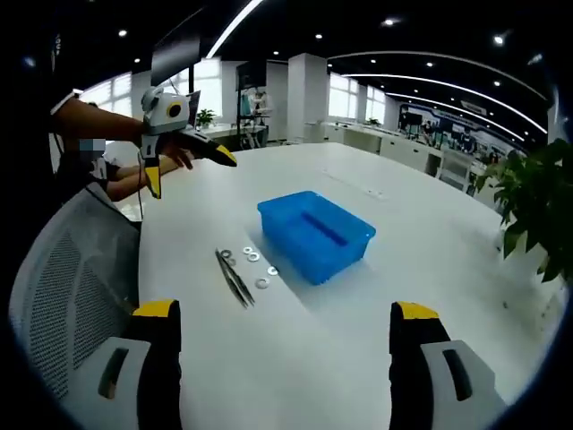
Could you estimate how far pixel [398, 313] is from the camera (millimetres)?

84 mm.

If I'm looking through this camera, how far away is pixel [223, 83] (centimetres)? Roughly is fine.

339 cm.

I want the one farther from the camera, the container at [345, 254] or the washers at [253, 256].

The washers.

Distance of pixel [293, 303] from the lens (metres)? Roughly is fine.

0.22 m.

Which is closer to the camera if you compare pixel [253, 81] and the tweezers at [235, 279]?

The tweezers at [235, 279].

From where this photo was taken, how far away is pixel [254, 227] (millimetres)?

356 mm.

